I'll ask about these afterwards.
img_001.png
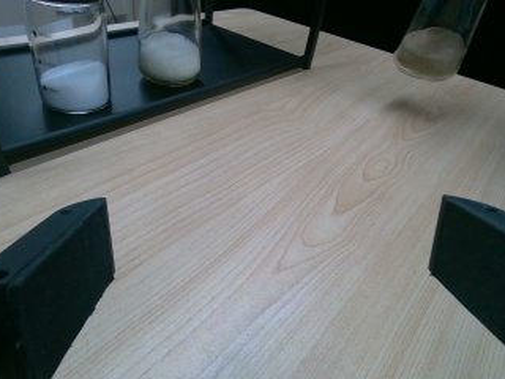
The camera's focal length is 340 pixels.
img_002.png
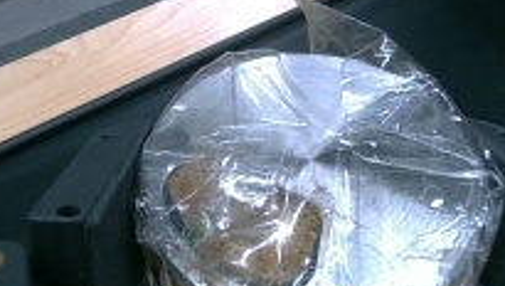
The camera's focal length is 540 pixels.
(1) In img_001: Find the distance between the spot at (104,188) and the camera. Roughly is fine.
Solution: approx. 231 millimetres
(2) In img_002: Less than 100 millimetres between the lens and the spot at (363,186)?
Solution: yes
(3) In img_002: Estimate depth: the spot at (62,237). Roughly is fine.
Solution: approx. 68 millimetres
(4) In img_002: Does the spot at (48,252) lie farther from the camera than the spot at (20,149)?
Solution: no
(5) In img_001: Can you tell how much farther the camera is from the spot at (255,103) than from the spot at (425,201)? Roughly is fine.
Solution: approx. 104 millimetres
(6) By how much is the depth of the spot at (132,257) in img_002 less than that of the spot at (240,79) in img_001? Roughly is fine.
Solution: 295 millimetres
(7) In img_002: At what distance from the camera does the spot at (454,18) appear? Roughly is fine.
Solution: approx. 337 millimetres
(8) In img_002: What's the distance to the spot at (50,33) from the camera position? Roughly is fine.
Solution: approx. 1459 millimetres
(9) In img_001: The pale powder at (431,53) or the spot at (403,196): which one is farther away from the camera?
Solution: the pale powder at (431,53)
